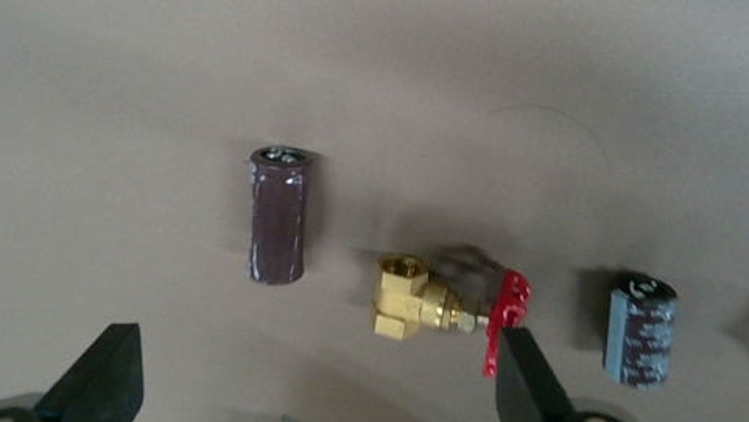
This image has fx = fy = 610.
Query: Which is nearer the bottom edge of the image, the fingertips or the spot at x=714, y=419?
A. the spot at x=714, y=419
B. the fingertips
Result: A. the spot at x=714, y=419
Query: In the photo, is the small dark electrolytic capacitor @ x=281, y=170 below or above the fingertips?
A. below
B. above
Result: B. above
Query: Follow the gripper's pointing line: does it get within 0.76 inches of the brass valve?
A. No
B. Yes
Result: A. No
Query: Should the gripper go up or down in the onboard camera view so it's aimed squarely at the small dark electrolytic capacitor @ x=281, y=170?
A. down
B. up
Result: B. up
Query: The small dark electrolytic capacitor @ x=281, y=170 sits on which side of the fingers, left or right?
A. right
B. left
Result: B. left
